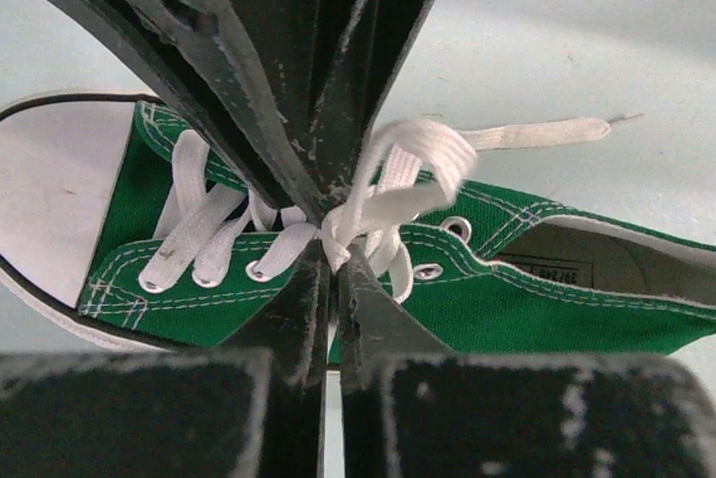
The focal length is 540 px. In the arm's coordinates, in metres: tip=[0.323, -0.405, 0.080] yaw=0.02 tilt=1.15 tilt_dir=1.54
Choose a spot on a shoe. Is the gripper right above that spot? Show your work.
Shoe: at (65, 184)
Where the gripper would land: (336, 252)
Error right in the picture ≈ -0.084 m
Error up in the picture ≈ 0.025 m
Picture right, in the arm's axes = (cos(yaw), sin(yaw)) = (cos(0.02), sin(0.02)) = (1.000, 0.020)
Picture up, in the arm's axes = (-sin(yaw), cos(yaw)) = (-0.020, 1.000)
Move = error right × picture right + error up × picture up = -0.084 × (1.000, 0.020) + 0.025 × (-0.020, 1.000) = (-0.085, 0.023) m
New position = tip + move = (0.323, -0.405) + (-0.085, 0.023) = (0.238, -0.382) m
Distance to move = √((-0.085)² + 0.023²) = 0.088 m
Lined up (within 0.02 m)? 0.088 ≥ 0.02, so no
